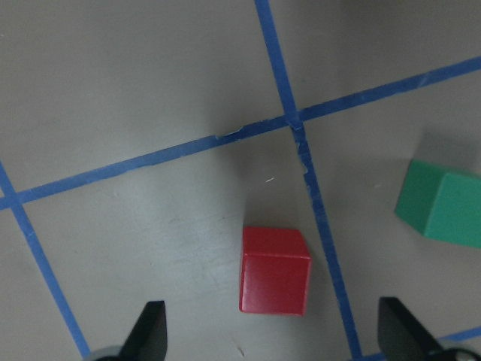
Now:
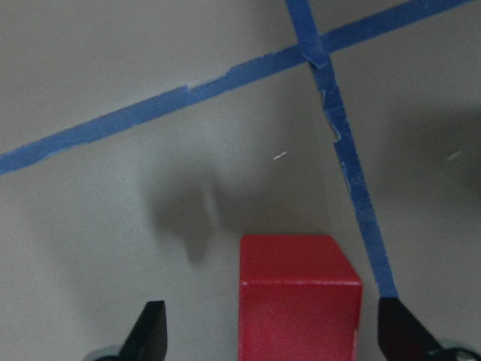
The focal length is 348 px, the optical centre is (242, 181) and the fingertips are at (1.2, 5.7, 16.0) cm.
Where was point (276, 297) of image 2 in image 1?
[262, 264]
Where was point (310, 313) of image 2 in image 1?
[281, 274]
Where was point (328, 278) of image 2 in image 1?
[293, 254]
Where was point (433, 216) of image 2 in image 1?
[363, 222]
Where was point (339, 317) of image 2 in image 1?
[297, 276]
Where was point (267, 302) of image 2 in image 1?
[256, 267]
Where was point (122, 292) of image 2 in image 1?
[165, 259]
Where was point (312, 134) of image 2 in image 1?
[290, 168]
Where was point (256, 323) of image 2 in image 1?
[249, 279]
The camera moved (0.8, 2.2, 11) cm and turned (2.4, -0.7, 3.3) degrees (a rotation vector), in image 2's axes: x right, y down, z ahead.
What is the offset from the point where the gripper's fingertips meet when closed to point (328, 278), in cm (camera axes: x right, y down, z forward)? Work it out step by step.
In image 1: (293, 254)
Lens distortion: small
Corrected for the turn = (293, 254) rotated by (-2.4, 0.7, -3.3) degrees = (302, 266)
Shift in x = 302 - 328 = -26 px
Pixels from centre = 302 - 242 = 60 px
Depth = (focal length × move right - pixels from centre × move ahead) / shift = (348 × 0.8 - 60 × 11) / (-26) = (278.4 - 660) / (-26) = -381.6 / (-26) = 14.7 cm
Right of the camera = (x - centre x) × depth / focal length = (328 - 242) × 14.7 / 348 = 3.6 cm
Down from the camera = (y - centre y) × depth / focal length = (278 - 181) × 14.7 / 348 = 4.1 cm
Offset = (right, down, depth) - fingertips = (3.6, 4.1, 14.7) - (1.2, 5.7, 16.0) = (2.4, -1.6, -1.3) cm
Between the fingers? maybe
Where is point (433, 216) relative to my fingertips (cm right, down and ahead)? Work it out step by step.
In image 1: (363, 222)
Lens distortion: small
Corrected for the turn = (363, 222) rotated by (-2.4, 0.7, -3.3) degrees = (371, 230)
Shift in x = 371 - 433 = -62 px
Pixels from centre = 371 - 242 = 129 px
Depth = (focal length × move right - pixels from centre × move ahead) / shift = (348 × 0.8 - 129 × 11) / (-62) = (278.4 - 1419) / (-62) = -1140.6 / (-62) = 18.4 cm
Right of the camera = (x - centre x) × depth / focal length = (433 - 242) × 18.4 / 348 = 10.1 cm
Down from the camera = (y - centre y) × depth / focal length = (216 - 181) × 18.4 / 348 = 1.9 cm
Offset = (right, down, depth) - fingertips = (10.1, 1.9, 18.4) - (1.2, 5.7, 16.0) = (8.9, -3.8, 2.4) cm
Between the fingers? no
